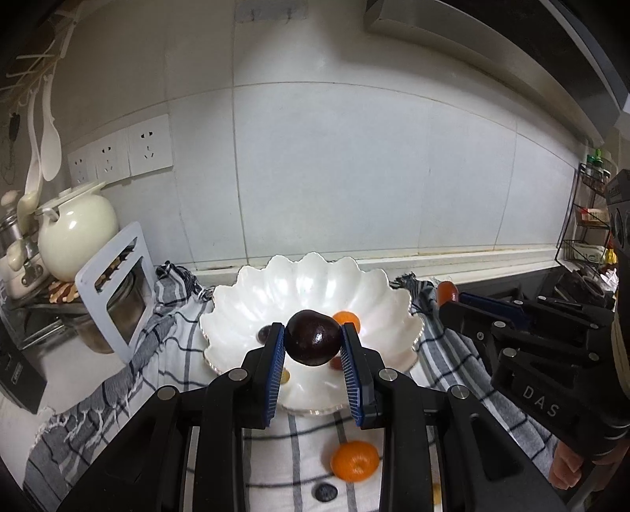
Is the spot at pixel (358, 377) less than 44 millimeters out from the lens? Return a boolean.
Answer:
False
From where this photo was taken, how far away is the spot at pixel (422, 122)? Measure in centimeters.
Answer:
32.8
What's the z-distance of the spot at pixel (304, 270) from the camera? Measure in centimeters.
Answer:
41.1
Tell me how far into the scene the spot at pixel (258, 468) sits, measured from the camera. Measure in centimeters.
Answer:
18.0
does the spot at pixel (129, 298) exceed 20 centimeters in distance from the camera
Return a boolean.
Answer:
True
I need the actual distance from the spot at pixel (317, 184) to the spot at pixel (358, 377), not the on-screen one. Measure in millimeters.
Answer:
340
